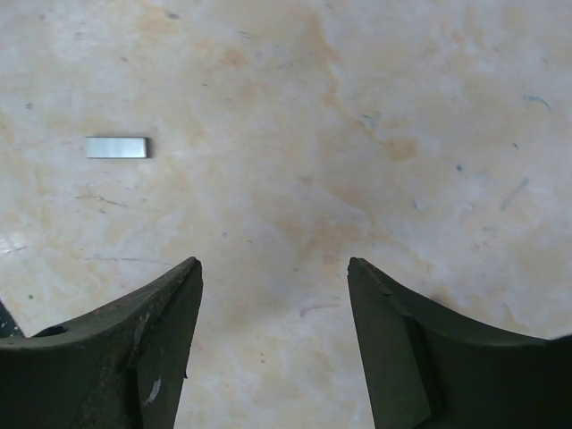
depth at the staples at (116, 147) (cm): 21.0
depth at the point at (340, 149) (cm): 21.0
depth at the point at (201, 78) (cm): 20.3
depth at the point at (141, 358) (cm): 8.3
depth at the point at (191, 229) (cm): 22.0
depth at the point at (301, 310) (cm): 23.0
